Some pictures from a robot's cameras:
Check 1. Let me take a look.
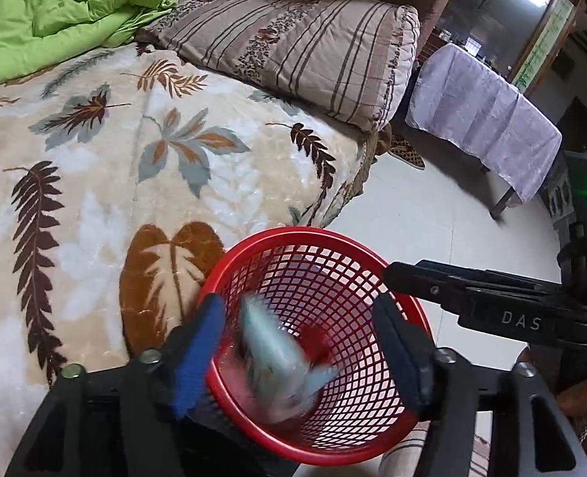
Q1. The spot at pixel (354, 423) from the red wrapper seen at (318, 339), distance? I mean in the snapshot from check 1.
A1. 110 millimetres.

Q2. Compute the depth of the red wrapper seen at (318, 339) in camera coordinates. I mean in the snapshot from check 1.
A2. 309 millimetres.

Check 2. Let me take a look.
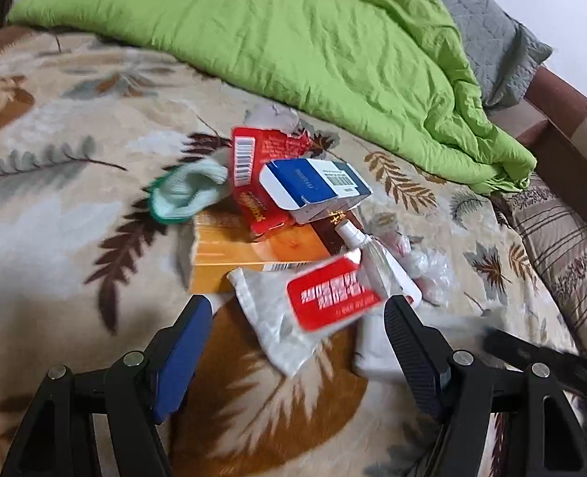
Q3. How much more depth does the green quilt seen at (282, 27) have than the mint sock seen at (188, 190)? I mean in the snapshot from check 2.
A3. 226 millimetres.

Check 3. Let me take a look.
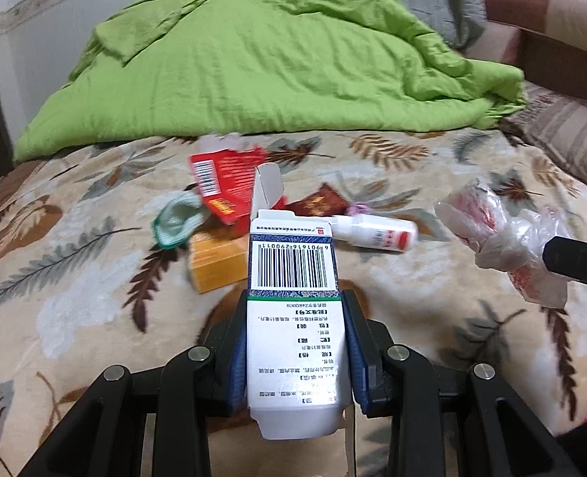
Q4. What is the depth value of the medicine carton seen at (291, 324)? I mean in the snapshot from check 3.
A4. 96 millimetres.

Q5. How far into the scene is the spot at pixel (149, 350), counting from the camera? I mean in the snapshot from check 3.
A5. 174 millimetres.

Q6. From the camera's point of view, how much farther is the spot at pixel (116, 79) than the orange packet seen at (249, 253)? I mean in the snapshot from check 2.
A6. 83 millimetres.

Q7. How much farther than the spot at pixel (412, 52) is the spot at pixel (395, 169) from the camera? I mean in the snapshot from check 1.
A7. 991 millimetres.

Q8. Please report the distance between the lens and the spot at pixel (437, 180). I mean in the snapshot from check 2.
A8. 538 millimetres.

